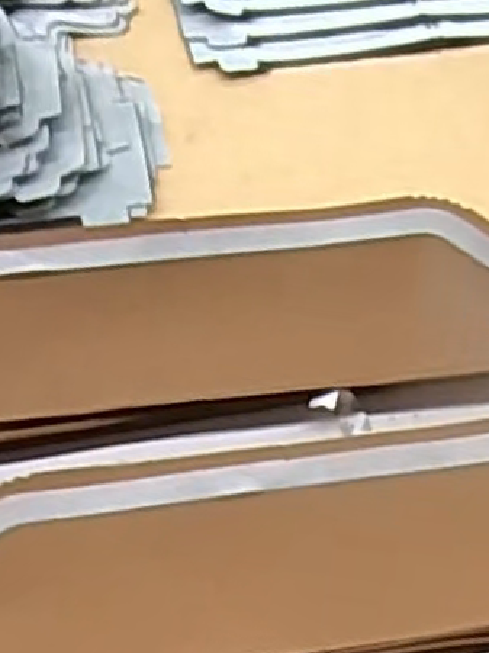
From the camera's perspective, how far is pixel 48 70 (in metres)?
0.72

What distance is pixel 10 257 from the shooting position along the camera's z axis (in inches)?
23.37

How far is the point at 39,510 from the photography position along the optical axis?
20.62 inches

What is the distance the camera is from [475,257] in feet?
1.94

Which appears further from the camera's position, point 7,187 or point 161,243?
point 7,187

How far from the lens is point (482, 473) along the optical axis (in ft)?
1.72

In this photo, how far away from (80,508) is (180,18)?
44.1 centimetres

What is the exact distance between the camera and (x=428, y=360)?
587 mm

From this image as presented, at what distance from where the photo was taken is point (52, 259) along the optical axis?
59.6 cm

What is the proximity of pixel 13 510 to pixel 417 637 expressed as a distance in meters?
0.21

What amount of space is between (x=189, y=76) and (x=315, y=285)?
260 millimetres

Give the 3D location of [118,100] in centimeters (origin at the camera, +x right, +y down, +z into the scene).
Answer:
(-8.6, -15.5, 73.2)

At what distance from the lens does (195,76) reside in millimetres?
781

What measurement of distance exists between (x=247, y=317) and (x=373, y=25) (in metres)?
0.34

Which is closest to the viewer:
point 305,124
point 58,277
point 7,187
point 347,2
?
point 58,277

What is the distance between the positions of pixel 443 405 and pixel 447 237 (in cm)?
9.6

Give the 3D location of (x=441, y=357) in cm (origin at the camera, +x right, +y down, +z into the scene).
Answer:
(11.2, 1.8, 58.7)

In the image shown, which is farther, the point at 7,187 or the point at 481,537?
the point at 7,187

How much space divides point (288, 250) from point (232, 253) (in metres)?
0.03

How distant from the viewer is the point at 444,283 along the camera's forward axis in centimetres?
58.9

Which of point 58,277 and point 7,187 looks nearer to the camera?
point 58,277

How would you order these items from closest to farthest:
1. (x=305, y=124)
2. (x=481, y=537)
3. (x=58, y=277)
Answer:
(x=481, y=537) < (x=58, y=277) < (x=305, y=124)

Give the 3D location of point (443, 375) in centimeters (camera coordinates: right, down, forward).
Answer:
(11.3, 2.8, 58.8)
